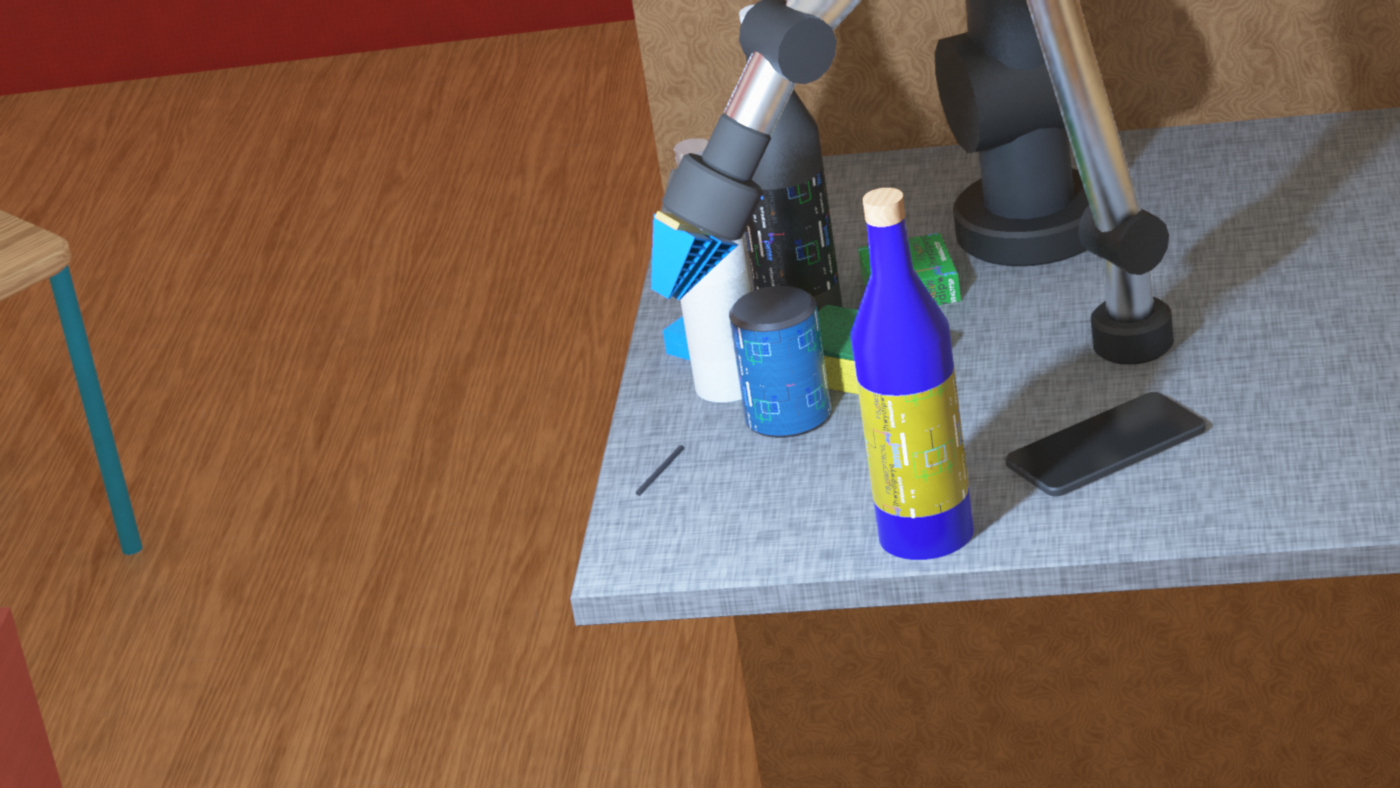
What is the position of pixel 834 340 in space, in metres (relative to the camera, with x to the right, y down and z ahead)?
(0.115, -0.046, 2.910)

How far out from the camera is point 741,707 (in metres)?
4.035

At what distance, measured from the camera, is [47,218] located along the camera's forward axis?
5.510 metres

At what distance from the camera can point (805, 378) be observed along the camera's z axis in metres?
2.831

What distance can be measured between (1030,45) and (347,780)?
147.6 centimetres

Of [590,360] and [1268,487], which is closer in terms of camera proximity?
[1268,487]

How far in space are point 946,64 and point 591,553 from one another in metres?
0.600

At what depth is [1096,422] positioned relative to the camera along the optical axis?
2791 mm

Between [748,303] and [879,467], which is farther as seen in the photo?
[748,303]

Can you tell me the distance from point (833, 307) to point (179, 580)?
1.739 metres

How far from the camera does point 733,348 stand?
9.515ft

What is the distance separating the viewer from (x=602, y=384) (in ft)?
15.641

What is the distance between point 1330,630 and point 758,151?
1205mm

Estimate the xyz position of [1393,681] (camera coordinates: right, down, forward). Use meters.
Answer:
(0.728, 0.302, 3.562)

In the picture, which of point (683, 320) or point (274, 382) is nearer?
point (683, 320)

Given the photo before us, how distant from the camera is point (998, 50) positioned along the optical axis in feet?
9.777

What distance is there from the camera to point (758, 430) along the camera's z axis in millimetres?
2860
